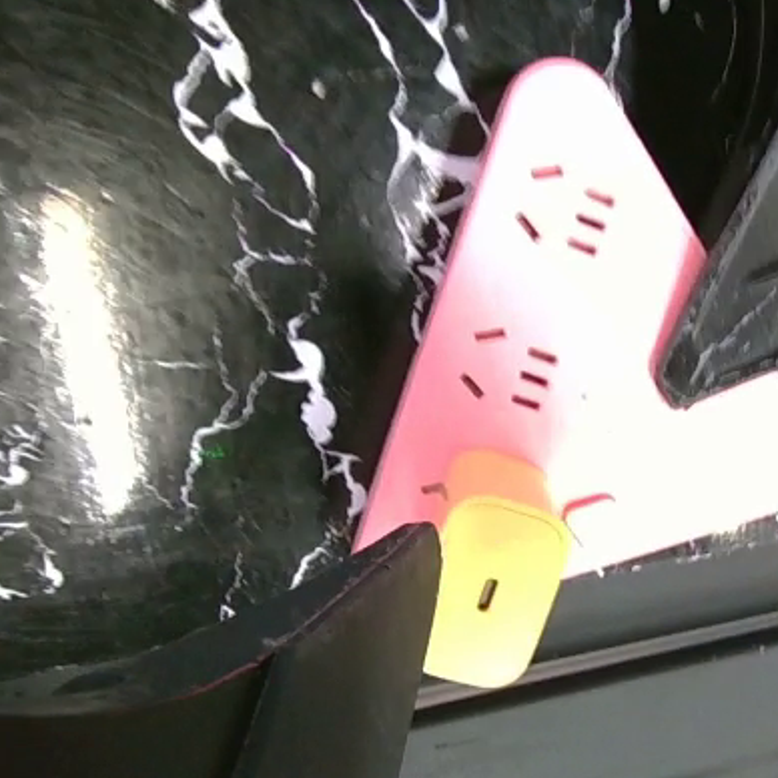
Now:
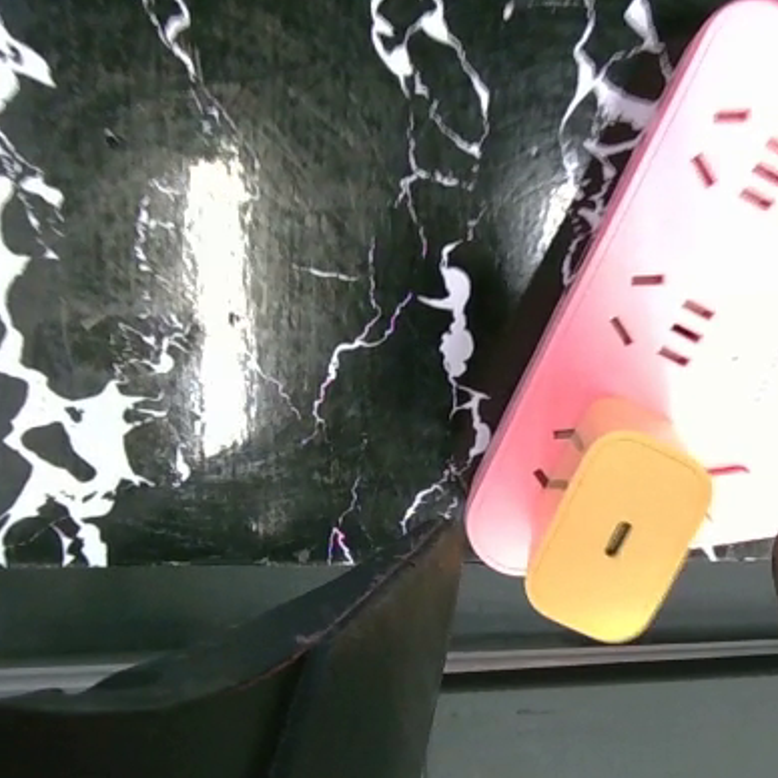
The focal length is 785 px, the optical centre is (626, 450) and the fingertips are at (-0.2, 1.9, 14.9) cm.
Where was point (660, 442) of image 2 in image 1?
[516, 495]
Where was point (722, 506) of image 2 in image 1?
[592, 534]
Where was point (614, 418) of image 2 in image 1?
[475, 472]
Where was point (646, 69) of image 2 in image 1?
[466, 125]
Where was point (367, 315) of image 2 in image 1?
[222, 398]
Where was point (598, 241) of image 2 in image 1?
[440, 299]
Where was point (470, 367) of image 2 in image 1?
[335, 433]
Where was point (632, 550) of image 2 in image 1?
[501, 603]
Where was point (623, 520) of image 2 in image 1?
[489, 577]
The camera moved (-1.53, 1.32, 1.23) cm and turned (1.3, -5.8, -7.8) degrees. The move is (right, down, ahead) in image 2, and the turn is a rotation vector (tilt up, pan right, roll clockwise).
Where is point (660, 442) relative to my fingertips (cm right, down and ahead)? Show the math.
In image 1: (516, 495)
Lens distortion: small
Without the rotation = (516, 495) rotated by (-1.3, 5.8, 7.8) degrees = (590, 502)
Parallax in x = 590 - 660 = -70 px
Pixels from centre = 590 - 626 = -36 px
Depth = (focal length · move right - pixels from centre · move ahead) / parallax = (785 · (-1.53) - (-36) · 1.23) / (-70) = (-1201.05 - (-44.28)) / (-70) = -1156.77 / (-70) = 16.5 cm
Right of the camera = (x - centre x) · depth / focal length = (660 - 626) · 16.5 / 785 = 0.7 cm
Down from the camera = (y - centre y) · depth / focal length = (442 - 450) · 16.5 / 785 = -0.2 cm
From the fingertips = (right, down, depth) - fingertips = (0.7, -0.2, 16.5) - (-0.2, 1.9, 14.9) = (0.9, -2.1, 1.6) cm
Between the fingers? no
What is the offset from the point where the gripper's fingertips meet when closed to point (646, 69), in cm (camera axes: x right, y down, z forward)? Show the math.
In image 1: (466, 125)
Lens distortion: small
Without the rotation = (466, 125) rotated by (-1.3, 5.8, 7.8) degrees = (591, 137)
Parallax in y = 137 - 69 = 68 px
Pixels from centre = 137 - 450 = -313 px
Depth = (focal length · move down - pixels from centre · move ahead) / parallax = (785 · 1.32 - (-313) · 1.23) / 68 = (1036.2 - (-384.99)) / 68 = 1421.19 / 68 = 20.9 cm
Right of the camera ≈ 0.5 cm
Down from the camera ≈ -10.3 cm
From the fingertips = (right, down, depth) - fingertips = (0.5, -10.3, 20.9) - (-0.2, 1.9, 14.9) = (0.7, -12.2, 6.0) cm
Between the fingers? no
